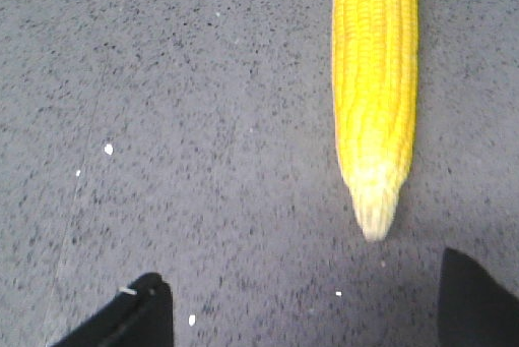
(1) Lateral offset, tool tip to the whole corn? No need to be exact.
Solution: 4 centimetres right.
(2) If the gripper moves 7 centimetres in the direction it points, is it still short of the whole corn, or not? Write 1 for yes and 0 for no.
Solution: 1
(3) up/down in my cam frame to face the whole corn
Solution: Up.
